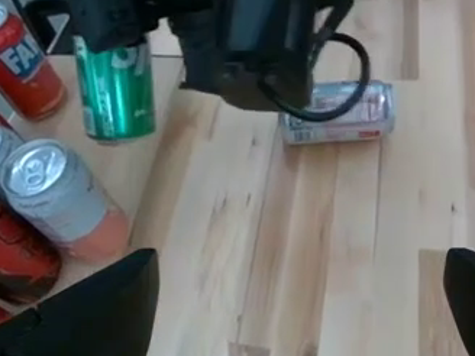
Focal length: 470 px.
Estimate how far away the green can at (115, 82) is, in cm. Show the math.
Physical size ≈ 6.2 cm
Opposite edges: (112, 50), (122, 140)
Size in pixels = √((122 - 112)² + (140 - 50)²) = 91 px
Depth = focal length · physical size / size in pixels = 470 · 6.2 / 91 = 32.0 cm
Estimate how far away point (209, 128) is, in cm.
58.2
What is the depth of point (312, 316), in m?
0.448
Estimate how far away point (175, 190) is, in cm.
54.0
